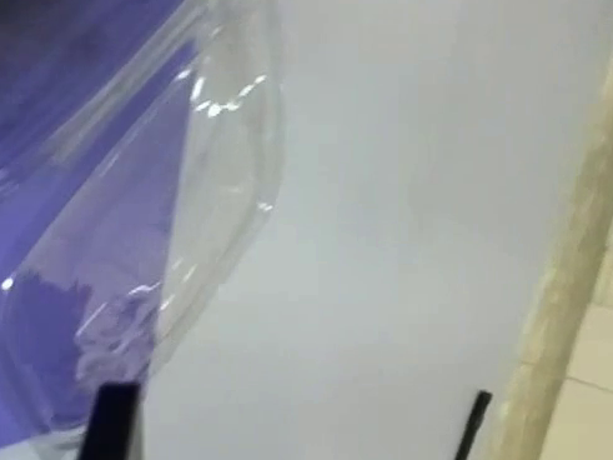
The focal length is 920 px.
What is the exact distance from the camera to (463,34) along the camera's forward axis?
2.018 ft

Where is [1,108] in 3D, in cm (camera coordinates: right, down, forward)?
(-9.9, -4.0, 29.6)

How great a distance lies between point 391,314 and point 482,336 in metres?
0.215

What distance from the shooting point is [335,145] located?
0.510 meters

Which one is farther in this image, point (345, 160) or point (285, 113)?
point (345, 160)

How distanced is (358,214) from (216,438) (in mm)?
163

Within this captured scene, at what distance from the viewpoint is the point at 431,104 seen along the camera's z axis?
602mm

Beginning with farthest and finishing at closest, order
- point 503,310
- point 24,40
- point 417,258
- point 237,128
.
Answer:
point 503,310 → point 417,258 → point 237,128 → point 24,40

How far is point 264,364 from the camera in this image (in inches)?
19.89

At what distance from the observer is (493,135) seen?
715 mm

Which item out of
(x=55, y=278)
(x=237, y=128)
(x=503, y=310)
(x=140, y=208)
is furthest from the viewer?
(x=503, y=310)

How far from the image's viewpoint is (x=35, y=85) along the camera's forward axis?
1.004 feet

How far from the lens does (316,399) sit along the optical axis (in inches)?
22.58

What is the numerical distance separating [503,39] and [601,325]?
12.822 feet

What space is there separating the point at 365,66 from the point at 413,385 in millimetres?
294

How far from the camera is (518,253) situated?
85.2 centimetres

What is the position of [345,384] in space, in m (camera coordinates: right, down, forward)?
(0.025, 0.103, 0.605)

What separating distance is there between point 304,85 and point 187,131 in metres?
0.094

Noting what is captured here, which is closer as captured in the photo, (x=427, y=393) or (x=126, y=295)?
(x=126, y=295)

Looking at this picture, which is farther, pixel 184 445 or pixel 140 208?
pixel 184 445

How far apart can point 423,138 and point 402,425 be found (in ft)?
0.781

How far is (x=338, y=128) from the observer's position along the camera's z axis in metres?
0.508

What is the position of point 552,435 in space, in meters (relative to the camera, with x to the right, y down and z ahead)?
(1.152, 0.974, 4.370)
